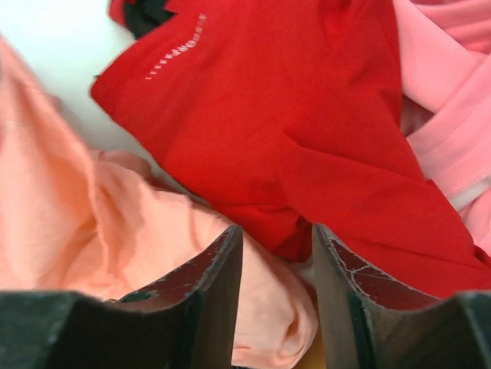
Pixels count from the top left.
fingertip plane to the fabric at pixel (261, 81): 17 cm
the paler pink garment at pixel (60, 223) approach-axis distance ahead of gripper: 7 cm
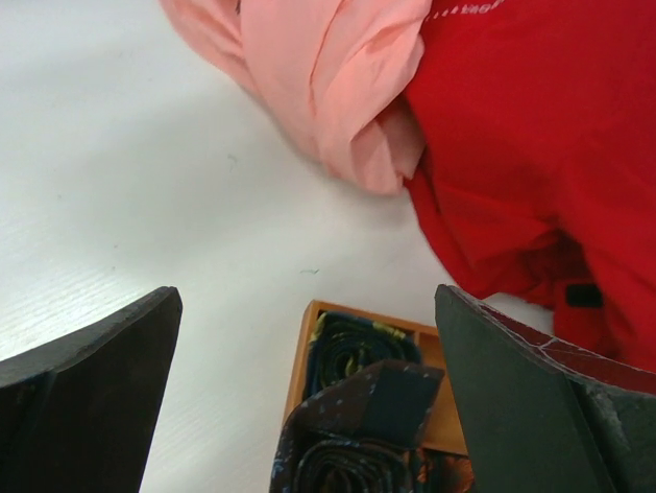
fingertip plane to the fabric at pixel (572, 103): 20 cm
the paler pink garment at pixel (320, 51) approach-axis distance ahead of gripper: 29 cm
